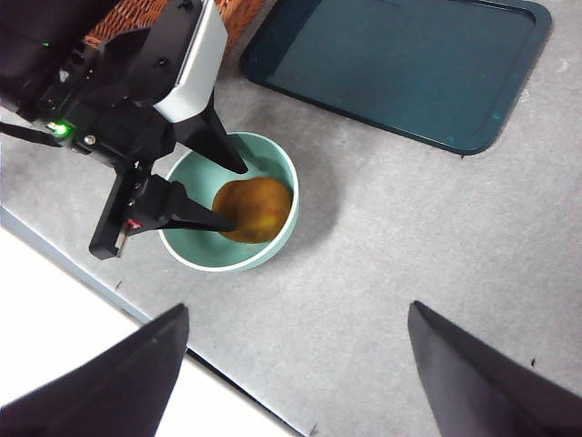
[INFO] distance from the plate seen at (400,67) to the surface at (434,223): 15.6cm
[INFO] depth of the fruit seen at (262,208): 32.8cm
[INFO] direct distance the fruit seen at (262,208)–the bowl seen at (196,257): 6.4cm
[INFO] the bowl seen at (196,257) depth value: 32.5cm
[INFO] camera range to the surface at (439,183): 34.4cm
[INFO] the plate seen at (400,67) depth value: 38.8cm
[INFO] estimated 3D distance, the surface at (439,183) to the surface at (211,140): 18.9cm
